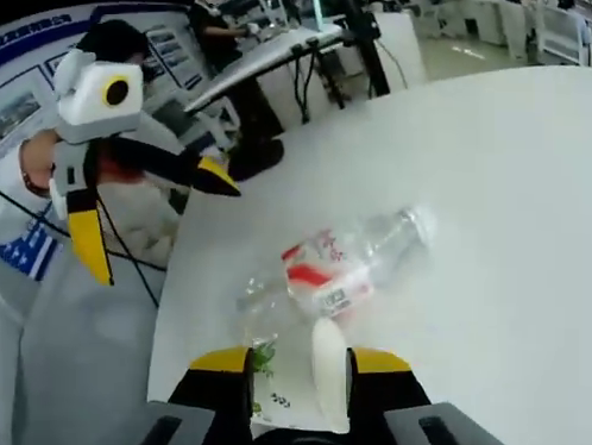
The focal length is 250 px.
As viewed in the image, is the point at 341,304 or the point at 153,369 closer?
the point at 341,304

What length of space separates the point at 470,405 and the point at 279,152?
0.375m

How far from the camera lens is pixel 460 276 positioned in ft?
0.528

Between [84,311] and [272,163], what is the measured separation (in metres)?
0.344

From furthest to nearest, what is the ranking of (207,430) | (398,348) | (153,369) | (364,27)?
(364,27), (153,369), (398,348), (207,430)

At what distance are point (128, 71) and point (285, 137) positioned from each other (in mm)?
303

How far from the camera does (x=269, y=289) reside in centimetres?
23.1

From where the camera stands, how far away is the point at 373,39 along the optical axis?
1.254 feet

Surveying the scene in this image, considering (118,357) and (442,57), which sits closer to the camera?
(118,357)

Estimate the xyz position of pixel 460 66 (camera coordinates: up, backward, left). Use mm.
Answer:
(1759, -1934, -1811)

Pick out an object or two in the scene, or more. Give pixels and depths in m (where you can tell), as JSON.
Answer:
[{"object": "mug", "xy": [323, 368]}, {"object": "bottle", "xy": [334, 273], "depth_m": 0.154}]

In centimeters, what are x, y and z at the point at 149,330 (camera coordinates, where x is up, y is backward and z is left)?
(-14.4, -27.7, 20.0)

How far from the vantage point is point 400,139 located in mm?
295

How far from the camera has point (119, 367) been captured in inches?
8.62

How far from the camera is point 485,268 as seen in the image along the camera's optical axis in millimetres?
154

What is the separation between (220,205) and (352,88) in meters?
2.552

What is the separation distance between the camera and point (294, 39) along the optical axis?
0.311 m

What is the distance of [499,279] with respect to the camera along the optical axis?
14.3cm
